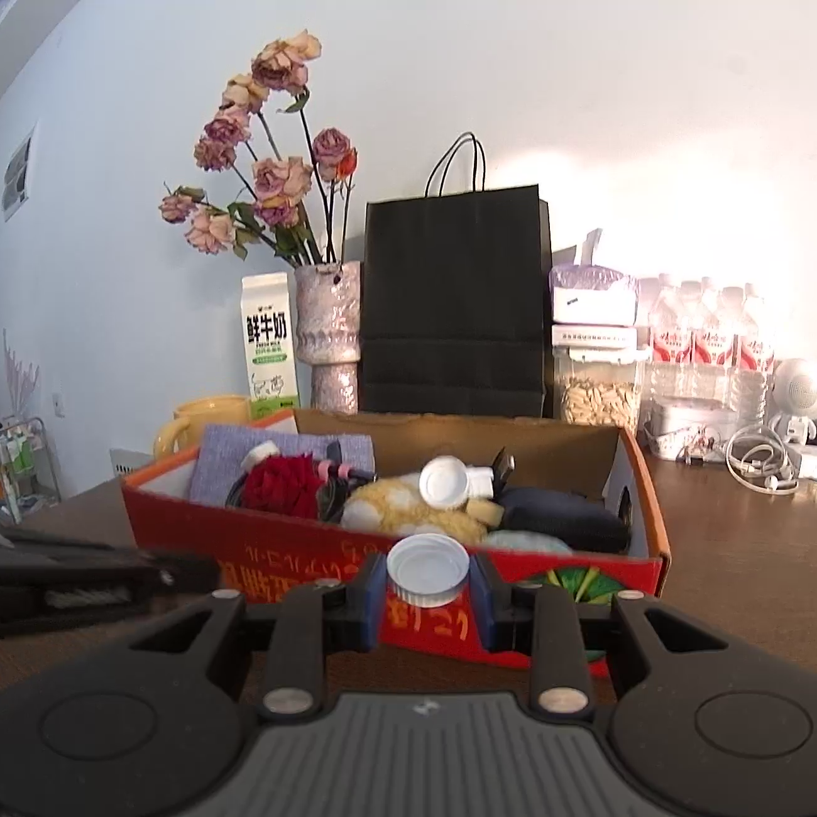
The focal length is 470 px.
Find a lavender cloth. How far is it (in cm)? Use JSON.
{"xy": [226, 462], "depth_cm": 33.9}
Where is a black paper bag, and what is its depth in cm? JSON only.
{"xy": [455, 302], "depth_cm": 57.6}
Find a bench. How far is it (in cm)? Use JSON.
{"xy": [773, 566], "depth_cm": 26.8}
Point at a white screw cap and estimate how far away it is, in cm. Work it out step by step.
Pixel: (427, 570)
Endpoints: (427, 533), (427, 608)
Size in pixels = 608 − 533 = 75 px
Physical size ≈ 2.3 cm
Depth = focal length × physical size / size in pixels = 470 × 2.3 / 75 = 14.4 cm
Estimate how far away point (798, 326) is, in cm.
49.5
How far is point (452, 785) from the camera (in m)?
0.041
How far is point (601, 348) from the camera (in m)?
0.497
